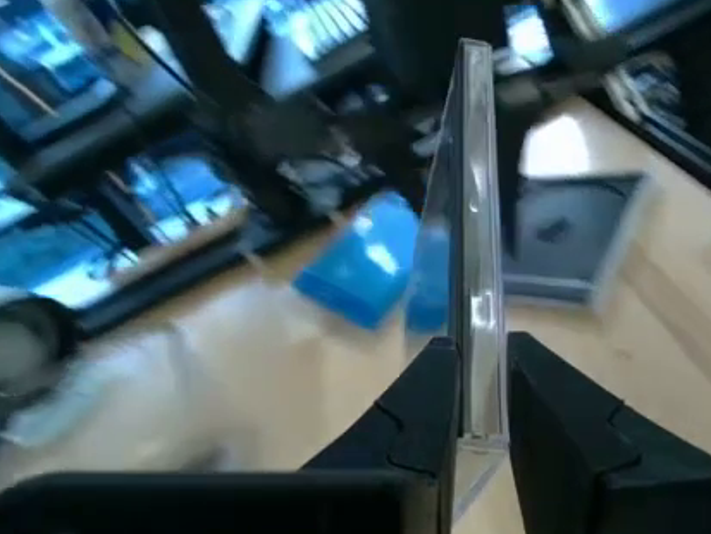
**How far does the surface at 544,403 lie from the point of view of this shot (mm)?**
The camera sees the surface at 544,403 at a depth of 74 millimeters.

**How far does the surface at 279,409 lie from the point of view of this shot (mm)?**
The camera sees the surface at 279,409 at a depth of 449 millimeters.

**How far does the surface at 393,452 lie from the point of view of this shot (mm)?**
The camera sees the surface at 393,452 at a depth of 62 millimeters.

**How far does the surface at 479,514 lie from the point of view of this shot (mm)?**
The camera sees the surface at 479,514 at a depth of 296 millimeters.

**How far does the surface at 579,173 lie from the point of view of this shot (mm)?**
The camera sees the surface at 579,173 at a depth of 470 millimeters.

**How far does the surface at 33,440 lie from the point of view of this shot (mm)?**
The camera sees the surface at 33,440 at a depth of 591 millimeters.

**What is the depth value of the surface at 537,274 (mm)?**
Measured from the camera, the surface at 537,274 is 395 millimeters away.

